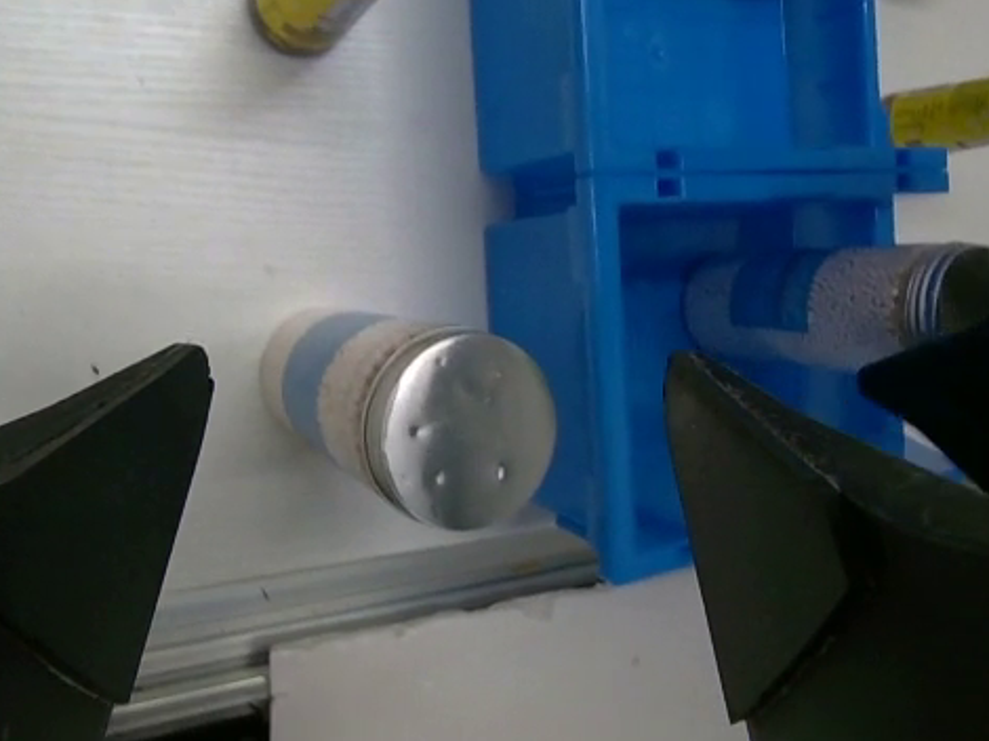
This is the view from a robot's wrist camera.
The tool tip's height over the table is 223mm.
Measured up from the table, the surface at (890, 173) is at 109mm.
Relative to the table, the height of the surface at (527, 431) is 149mm.
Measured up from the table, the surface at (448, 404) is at 149mm.
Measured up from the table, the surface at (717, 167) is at 110mm.
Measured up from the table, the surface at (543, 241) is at 57mm.
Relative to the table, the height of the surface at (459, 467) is 149mm.
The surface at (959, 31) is 0mm above the table.
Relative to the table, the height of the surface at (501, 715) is 0mm.
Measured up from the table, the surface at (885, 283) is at 126mm.
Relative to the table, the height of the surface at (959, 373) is 179mm.
